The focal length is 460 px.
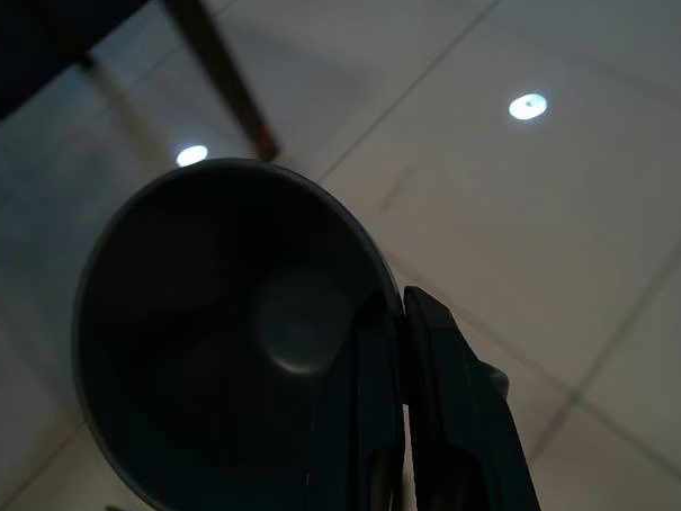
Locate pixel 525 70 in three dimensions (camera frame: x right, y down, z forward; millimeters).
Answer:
(370, -371, 898)

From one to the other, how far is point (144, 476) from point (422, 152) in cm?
84.1

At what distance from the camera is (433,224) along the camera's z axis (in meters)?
0.833

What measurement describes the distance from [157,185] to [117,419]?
0.059 meters

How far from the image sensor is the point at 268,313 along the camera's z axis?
0.156m

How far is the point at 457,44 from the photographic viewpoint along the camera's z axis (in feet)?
3.136

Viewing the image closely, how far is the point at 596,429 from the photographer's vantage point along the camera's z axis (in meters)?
0.650

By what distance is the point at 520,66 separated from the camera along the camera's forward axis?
0.904m

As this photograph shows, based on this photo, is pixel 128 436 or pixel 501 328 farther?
pixel 501 328

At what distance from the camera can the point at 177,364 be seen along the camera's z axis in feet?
0.459

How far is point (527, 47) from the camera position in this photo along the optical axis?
0.917 m

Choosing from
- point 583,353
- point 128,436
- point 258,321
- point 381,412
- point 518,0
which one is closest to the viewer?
point 381,412

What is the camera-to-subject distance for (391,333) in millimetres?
86

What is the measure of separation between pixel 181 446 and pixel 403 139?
846mm

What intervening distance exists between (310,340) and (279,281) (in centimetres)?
2.2

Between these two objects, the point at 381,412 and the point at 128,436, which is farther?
the point at 128,436

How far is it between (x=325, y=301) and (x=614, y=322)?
708mm

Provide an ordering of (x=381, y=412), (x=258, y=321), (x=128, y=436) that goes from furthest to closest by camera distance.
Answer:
(x=258, y=321)
(x=128, y=436)
(x=381, y=412)

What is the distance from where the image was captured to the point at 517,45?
36.40 inches

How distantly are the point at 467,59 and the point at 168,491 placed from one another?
1.001 meters

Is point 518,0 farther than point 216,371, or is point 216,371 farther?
point 518,0

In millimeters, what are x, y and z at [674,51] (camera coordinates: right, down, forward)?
(640, -391, 856)

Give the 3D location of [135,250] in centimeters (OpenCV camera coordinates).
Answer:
(-5.5, -0.1, 12.2)
